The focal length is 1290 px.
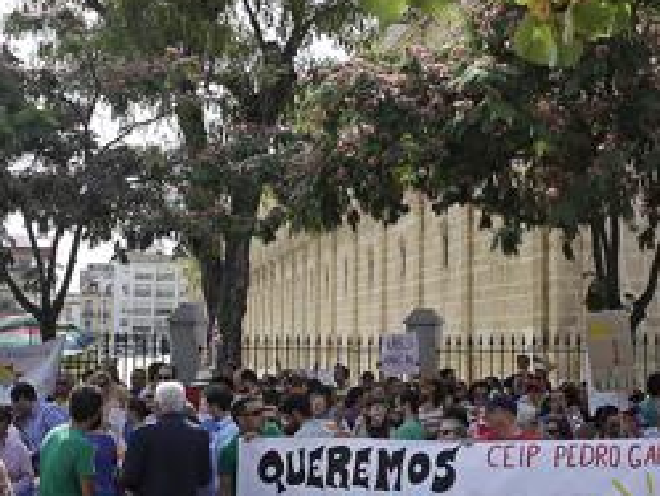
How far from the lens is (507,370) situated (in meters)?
23.8

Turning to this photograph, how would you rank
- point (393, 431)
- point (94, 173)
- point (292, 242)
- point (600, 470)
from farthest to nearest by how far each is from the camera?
point (292, 242)
point (94, 173)
point (393, 431)
point (600, 470)

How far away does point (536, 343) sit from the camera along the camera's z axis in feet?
72.0

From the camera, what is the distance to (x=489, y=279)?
25.7 meters

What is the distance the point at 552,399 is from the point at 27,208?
7.65 metres

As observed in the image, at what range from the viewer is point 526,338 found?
22894 mm

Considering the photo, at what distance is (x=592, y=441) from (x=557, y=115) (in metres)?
5.78

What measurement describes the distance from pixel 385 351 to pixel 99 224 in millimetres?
4082

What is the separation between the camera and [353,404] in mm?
13551

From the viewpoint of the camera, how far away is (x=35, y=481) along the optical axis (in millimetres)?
9715

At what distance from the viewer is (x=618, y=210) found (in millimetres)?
14194

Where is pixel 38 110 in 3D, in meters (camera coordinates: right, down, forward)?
(-3.65, -1.76, 16.99)

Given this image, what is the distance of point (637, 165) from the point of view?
14.0m

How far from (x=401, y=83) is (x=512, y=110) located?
2.03m

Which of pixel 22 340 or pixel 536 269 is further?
pixel 536 269

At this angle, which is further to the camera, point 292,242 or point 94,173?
point 292,242

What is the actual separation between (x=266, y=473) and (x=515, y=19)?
6864 millimetres

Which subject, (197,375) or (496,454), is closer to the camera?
(496,454)

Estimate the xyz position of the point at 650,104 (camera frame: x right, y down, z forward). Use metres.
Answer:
(3.49, -1.57, 13.72)

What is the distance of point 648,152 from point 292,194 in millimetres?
4465

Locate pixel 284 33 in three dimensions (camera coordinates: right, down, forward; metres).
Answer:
(-0.74, -3.62, 21.94)

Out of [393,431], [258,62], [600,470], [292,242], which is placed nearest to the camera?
[600,470]

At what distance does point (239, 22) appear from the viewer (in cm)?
2198
